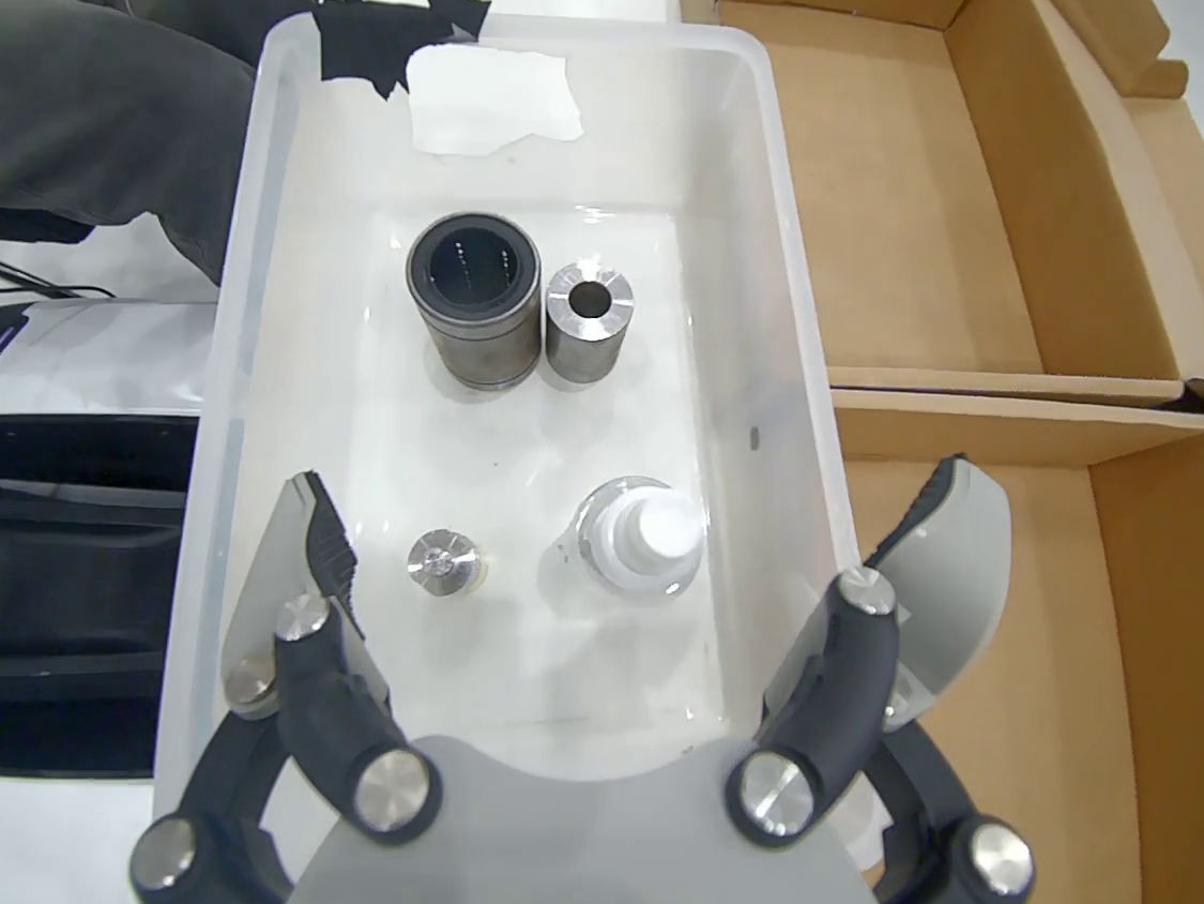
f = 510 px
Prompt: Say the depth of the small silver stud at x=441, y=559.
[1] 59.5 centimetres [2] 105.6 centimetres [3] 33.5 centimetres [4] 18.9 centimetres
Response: 4

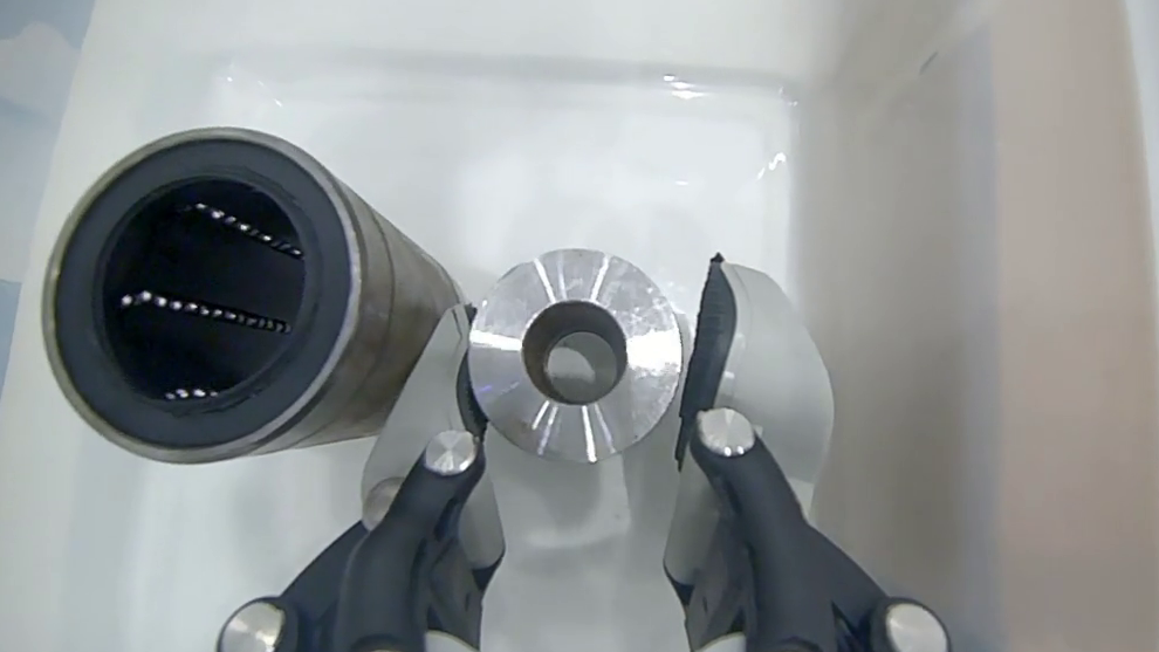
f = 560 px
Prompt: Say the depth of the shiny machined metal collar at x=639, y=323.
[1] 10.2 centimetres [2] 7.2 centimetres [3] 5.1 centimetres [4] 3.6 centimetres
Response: 1

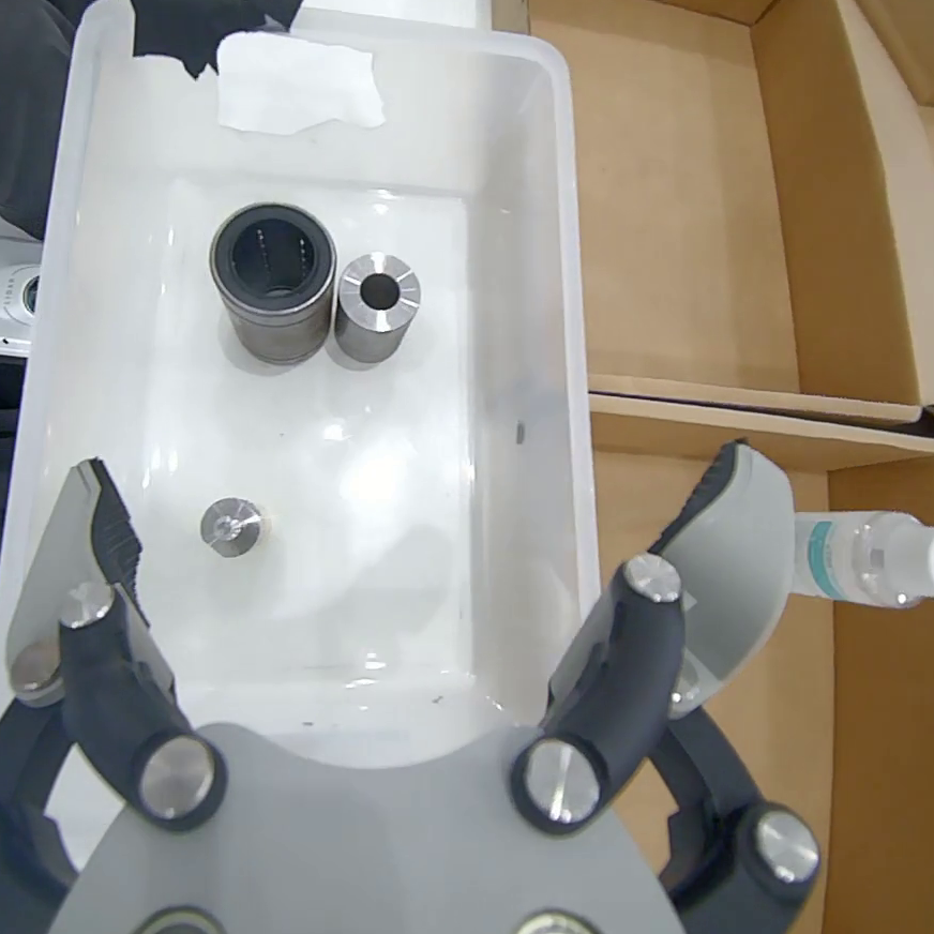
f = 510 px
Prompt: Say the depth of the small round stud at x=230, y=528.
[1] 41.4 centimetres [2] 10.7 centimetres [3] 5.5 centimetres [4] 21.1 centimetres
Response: 4

